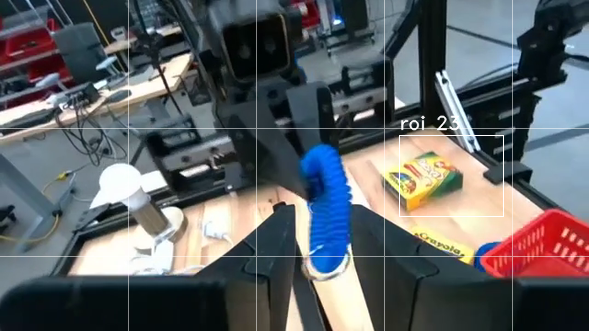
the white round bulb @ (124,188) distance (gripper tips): 45 cm
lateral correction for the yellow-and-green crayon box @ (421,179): Right
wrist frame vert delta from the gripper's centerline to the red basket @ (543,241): Down by 13 cm
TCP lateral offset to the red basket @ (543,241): Right by 26 cm
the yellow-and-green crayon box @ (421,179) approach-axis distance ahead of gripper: 31 cm
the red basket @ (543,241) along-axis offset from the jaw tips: 18 cm
